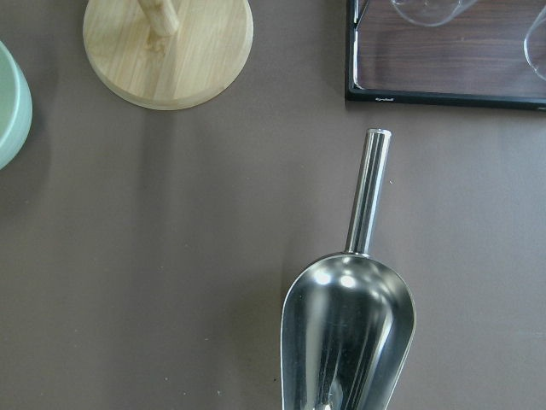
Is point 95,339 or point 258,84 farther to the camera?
point 258,84

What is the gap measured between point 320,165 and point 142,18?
0.664 ft

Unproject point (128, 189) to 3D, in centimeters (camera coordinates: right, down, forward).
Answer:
(-12.4, -1.2, 33.7)

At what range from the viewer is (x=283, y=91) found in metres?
0.352

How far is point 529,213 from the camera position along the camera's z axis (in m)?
0.341

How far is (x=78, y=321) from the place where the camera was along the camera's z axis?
32.1 cm

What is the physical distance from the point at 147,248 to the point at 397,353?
213mm

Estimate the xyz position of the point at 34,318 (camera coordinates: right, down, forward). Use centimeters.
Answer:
(-19.5, 9.3, 32.0)

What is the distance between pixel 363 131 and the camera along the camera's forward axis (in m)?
0.348

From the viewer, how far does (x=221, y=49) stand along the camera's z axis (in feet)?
1.133

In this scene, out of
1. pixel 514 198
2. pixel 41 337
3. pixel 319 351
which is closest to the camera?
pixel 319 351

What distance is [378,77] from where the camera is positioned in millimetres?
351

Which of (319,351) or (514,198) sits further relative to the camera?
(514,198)

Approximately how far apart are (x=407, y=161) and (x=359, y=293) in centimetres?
12.7

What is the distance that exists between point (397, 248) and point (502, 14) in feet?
0.789

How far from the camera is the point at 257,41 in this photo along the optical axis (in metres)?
0.359

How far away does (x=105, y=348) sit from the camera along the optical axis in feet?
1.044

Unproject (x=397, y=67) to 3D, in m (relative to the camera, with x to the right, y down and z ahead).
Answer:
(0.110, -0.121, 0.353)

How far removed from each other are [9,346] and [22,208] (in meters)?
0.112

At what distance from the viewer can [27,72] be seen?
1.146 feet

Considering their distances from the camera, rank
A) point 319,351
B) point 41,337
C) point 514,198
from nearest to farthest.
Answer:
point 319,351 < point 41,337 < point 514,198

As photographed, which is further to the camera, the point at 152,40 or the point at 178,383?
the point at 152,40

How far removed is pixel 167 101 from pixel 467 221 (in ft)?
0.911
